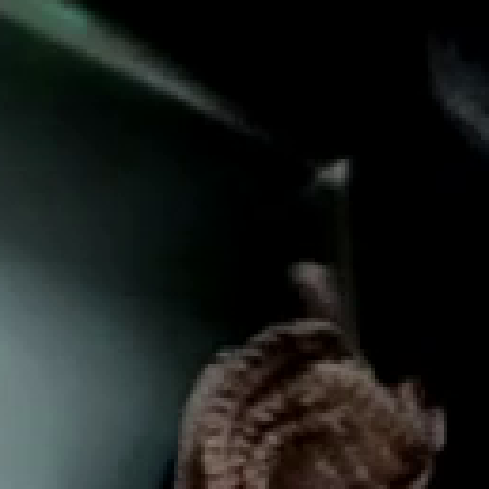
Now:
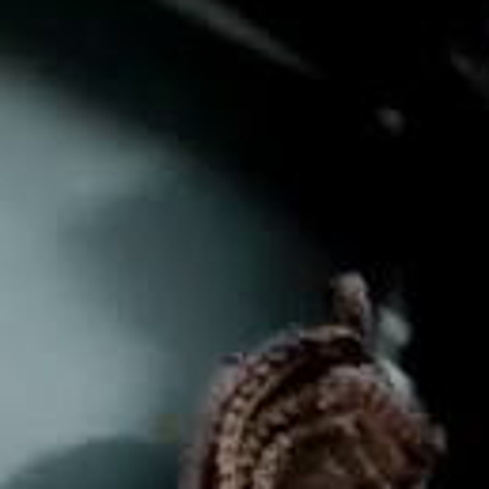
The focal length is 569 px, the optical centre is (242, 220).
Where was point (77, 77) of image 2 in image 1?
out of view
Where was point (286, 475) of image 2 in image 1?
on the gripper
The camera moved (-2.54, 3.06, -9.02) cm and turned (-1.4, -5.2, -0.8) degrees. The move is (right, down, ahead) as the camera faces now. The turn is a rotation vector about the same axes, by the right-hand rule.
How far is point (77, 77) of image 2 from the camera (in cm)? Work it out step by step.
Same point in image 1: out of view, so can't triangulate
Estimated depth ≈ 20.1 cm
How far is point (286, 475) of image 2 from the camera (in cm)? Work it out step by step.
Same point in image 1: it moves with the camera, so can't triangulate
Estimated depth ≈ 11.2 cm
